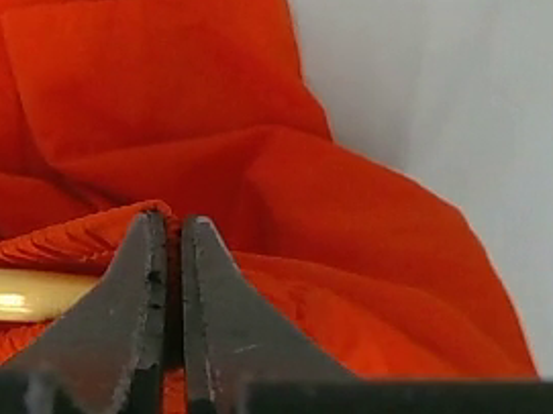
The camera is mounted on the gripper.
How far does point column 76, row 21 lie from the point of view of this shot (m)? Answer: 0.433 m
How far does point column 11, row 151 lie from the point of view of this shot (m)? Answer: 0.443 m
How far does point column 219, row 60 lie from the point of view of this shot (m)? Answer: 0.430 m
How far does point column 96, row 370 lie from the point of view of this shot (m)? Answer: 0.082 m
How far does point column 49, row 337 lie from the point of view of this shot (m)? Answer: 0.091 m
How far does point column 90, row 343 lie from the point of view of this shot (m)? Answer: 0.089 m
